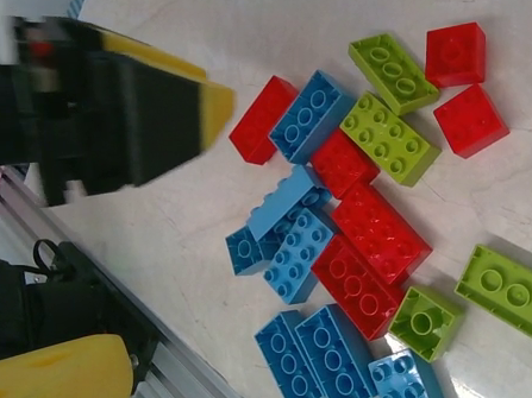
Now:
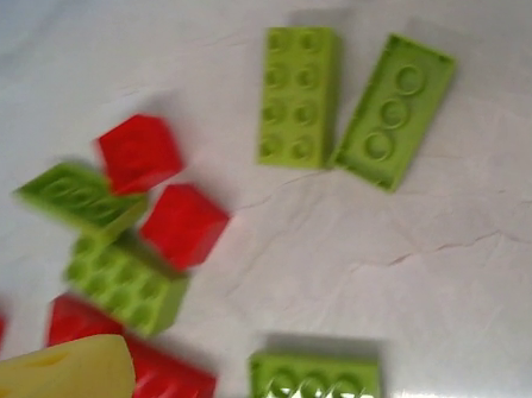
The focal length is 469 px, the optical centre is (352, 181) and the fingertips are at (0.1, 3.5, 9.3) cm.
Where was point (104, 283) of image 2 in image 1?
[373, 136]
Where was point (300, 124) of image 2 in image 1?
out of view
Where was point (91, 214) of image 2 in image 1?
[395, 87]
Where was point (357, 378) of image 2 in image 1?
out of view
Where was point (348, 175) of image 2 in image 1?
out of view
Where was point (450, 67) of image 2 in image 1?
out of view
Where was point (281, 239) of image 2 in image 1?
out of view
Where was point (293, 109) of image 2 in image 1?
out of view
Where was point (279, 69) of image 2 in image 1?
out of view
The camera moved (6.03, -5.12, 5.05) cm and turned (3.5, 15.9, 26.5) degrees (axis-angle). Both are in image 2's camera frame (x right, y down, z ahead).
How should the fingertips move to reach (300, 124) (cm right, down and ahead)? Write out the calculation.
In image 1: out of view, so can't triangulate
Estimated depth ≈ 20.6 cm
Right of the camera = (x − centre x) × depth / focal length = (300 − 352) × 20.6 / 469 = -2.3 cm
Down from the camera = (y − centre y) × depth / focal length = (124 − 181) × 20.6 / 469 = -2.5 cm
From the fingertips = (right, down, depth) − fingertips = (-2.3, -2.5, 20.6) − (0.1, 3.5, 9.3) = (-2.4, -6.0, 11.3) cm
If I closed now, would that point be between the fingertips? no
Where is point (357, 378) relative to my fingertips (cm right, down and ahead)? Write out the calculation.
In image 1: out of view, so can't triangulate
Estimated depth ≈ 21.3 cm
Right of the camera = (x − centre x) × depth / focal length = (357 − 352) × 21.3 / 469 = 0.2 cm
Down from the camera = (y − centre y) × depth / focal length = (378 − 181) × 21.3 / 469 = 8.9 cm
From the fingertips = (right, down, depth) − fingertips = (0.2, 8.9, 21.3) − (0.1, 3.5, 9.3) = (0.1, 5.4, 12.0) cm
If I closed now, would that point be between the fingertips? no
